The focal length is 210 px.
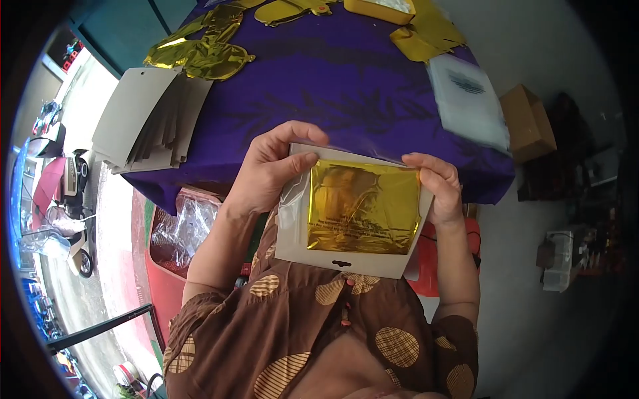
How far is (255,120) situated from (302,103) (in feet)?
0.269

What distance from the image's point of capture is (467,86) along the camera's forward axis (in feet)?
1.104

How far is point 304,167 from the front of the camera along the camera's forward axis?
0.225 meters

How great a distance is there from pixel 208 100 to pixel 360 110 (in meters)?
0.267

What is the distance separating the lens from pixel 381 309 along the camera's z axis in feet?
0.734

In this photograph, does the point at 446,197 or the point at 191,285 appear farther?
the point at 191,285

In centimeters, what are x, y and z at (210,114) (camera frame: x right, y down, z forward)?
(-19.3, -14.4, 29.0)

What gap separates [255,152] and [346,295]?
20.7 cm

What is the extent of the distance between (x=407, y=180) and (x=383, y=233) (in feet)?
0.248

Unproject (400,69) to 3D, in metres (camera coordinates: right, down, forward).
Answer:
(0.160, -0.265, 0.337)

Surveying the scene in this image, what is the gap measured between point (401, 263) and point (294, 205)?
0.176m

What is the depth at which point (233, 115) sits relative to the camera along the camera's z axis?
29.6cm

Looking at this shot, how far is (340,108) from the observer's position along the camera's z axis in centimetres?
31.2

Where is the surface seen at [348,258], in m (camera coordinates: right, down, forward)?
(0.036, 0.085, 0.281)

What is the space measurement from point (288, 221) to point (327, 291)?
0.345ft

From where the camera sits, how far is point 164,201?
0.419 meters

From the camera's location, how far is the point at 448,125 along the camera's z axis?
324mm

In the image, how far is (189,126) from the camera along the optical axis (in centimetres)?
28.0

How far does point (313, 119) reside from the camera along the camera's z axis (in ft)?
1.010
